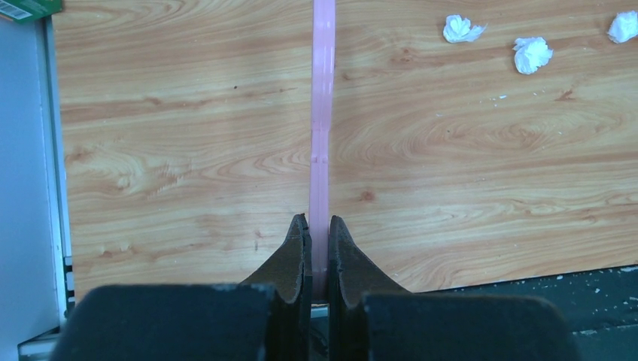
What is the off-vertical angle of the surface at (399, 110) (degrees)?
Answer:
Approximately 90°.
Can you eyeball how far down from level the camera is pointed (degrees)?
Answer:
Approximately 86°.
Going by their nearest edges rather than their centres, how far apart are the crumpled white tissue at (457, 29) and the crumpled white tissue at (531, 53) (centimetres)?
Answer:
Approximately 5 cm.
